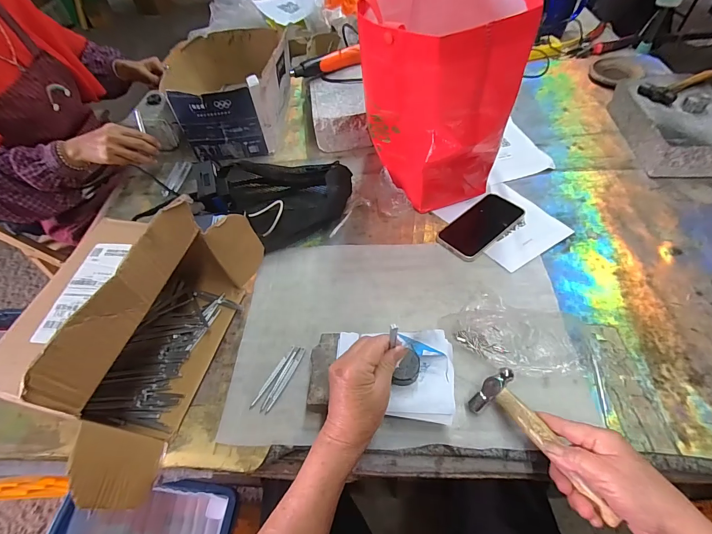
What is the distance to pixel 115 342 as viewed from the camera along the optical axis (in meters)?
0.325

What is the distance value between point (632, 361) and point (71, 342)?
596 millimetres

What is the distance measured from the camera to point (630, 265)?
0.505m

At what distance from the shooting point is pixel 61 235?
2.836 feet

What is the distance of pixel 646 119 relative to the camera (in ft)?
2.015

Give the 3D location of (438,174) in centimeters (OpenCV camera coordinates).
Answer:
(13.0, -14.5, 55.1)

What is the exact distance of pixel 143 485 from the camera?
0.353m

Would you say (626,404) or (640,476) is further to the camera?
(626,404)

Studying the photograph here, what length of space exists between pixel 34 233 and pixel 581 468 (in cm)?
121.7

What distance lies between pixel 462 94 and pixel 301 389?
1.399 feet

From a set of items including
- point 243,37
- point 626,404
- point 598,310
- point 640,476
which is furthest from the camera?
point 243,37

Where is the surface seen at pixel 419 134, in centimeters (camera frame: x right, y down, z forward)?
(9.5, -19.9, 52.2)

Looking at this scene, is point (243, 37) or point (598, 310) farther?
point (243, 37)

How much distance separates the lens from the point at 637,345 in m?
0.440

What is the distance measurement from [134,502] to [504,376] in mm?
404

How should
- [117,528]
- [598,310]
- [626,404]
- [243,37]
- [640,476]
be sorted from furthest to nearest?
[243,37] → [117,528] → [598,310] → [626,404] → [640,476]

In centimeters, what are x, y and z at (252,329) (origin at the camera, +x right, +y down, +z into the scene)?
(-14.8, 8.9, 49.6)

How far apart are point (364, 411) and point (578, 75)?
0.917 m

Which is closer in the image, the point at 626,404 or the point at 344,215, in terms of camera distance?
the point at 626,404

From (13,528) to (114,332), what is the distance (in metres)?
0.911

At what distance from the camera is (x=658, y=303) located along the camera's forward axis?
18.41 inches

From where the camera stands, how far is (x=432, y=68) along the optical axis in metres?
0.403

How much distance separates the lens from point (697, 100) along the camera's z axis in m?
0.601
